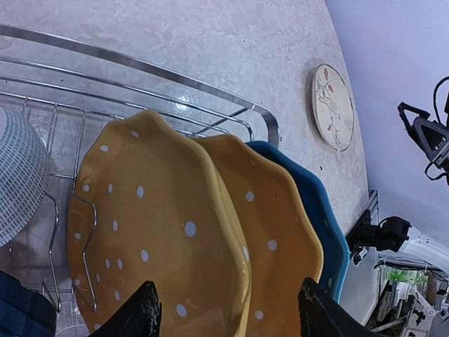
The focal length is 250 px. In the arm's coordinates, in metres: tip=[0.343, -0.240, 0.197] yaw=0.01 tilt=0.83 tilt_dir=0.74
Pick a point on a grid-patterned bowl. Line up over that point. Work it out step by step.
Grid-patterned bowl: at (17, 176)
Going straight down, the gripper lands at: (228, 291)
Error right in the image ≈ -0.086 m
Error up in the image ≈ 0.050 m
Image right, in the arm's axes = (cos(yaw), sin(yaw)) = (cos(0.01), sin(0.01)) = (1.000, 0.010)
Image up, in the arm's axes = (-sin(yaw), cos(yaw)) = (-0.010, 1.000)
Move = error right · image right + error up · image up = -0.086 · (1.000, 0.010) + 0.050 · (-0.010, 1.000) = (-0.086, 0.049) m
New position = tip + move = (0.343, -0.240) + (-0.086, 0.049) = (0.257, -0.191) m
Length of the move = √((-0.086)² + 0.049²) = 0.099 m
Lined up to begin with (within 0.02 m)? 0.099 ≥ 0.02, so no
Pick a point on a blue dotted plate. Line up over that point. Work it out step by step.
Blue dotted plate: at (318, 204)
Going straight down, the gripper lands at: (228, 291)
Error right in the image ≈ 0.083 m
Error up in the image ≈ 0.029 m
Image right, in the arm's axes = (cos(yaw), sin(yaw)) = (cos(0.01), sin(0.01)) = (1.000, 0.010)
Image up, in the arm's axes = (-sin(yaw), cos(yaw)) = (-0.010, 1.000)
Move = error right · image right + error up · image up = 0.083 · (1.000, 0.010) + 0.029 · (-0.010, 1.000) = (0.083, 0.030) m
New position = tip + move = (0.343, -0.240) + (0.083, 0.030) = (0.426, -0.210) m
Length of the move = √(0.083² + 0.030²) = 0.088 m
Lined up to begin with (within 0.02 m)? 0.088 ≥ 0.02, so no
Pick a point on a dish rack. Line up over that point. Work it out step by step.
Dish rack: at (140, 69)
Going straight down, the gripper lands at: (228, 291)
Error right in the image ≈ -0.011 m
Error up in the image ≈ 0.123 m
Image right, in the arm's axes = (cos(yaw), sin(yaw)) = (cos(0.01), sin(0.01)) = (1.000, 0.010)
Image up, in the arm's axes = (-sin(yaw), cos(yaw)) = (-0.010, 1.000)
Move = error right · image right + error up · image up = -0.011 · (1.000, 0.010) + 0.123 · (-0.010, 1.000) = (-0.012, 0.123) m
New position = tip + move = (0.343, -0.240) + (-0.012, 0.123) = (0.331, -0.117) m
Length of the move = √((-0.012)² + 0.123²) = 0.124 m
Lined up to begin with (within 0.02 m)? 0.124 ≥ 0.02, so no
